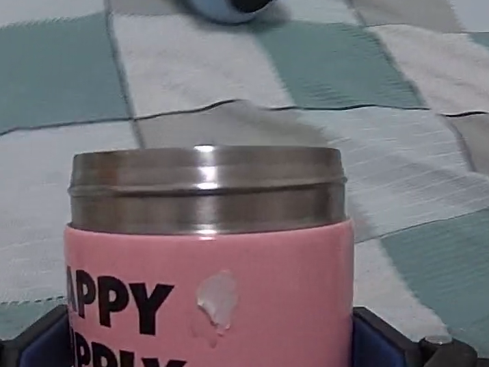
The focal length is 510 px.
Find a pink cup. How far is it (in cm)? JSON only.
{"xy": [210, 261], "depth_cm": 9.8}
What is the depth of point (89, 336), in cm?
10.7
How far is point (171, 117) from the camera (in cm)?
28.6
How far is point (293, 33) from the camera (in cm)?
35.8
